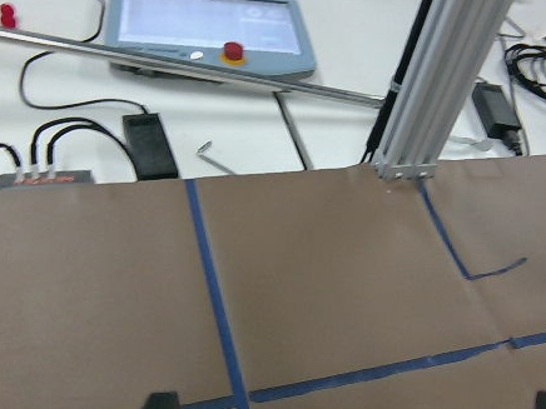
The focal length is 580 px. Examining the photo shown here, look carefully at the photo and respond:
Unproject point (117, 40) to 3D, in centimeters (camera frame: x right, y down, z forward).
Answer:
(-20.2, -21.3, 76.6)

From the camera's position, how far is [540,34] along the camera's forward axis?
3.155 feet

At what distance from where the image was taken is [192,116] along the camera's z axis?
2.331ft

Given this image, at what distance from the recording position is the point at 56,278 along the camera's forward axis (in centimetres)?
47.8

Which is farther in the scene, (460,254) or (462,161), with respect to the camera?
(462,161)

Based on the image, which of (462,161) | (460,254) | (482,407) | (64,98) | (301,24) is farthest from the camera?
(301,24)

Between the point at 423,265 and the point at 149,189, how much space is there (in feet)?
0.86

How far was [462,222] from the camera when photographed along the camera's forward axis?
56.7 centimetres

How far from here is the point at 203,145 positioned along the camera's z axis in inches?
26.50

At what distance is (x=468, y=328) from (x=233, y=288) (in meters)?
0.21

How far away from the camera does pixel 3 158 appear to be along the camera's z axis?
61.3 centimetres

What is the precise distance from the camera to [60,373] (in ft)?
1.42

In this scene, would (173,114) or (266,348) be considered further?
(173,114)

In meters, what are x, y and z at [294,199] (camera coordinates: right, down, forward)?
(0.021, -0.005, 0.556)

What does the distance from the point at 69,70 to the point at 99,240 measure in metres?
0.33

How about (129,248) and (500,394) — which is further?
(129,248)

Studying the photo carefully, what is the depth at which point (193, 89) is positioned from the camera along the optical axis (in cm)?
74.7

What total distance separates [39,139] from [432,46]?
419 millimetres

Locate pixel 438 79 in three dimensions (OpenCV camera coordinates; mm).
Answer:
(152, -115, 519)

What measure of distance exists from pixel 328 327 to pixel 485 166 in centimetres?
27.3

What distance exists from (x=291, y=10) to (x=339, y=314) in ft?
1.76

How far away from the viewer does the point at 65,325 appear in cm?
45.5

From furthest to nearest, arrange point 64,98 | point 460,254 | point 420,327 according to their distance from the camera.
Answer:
point 64,98
point 460,254
point 420,327
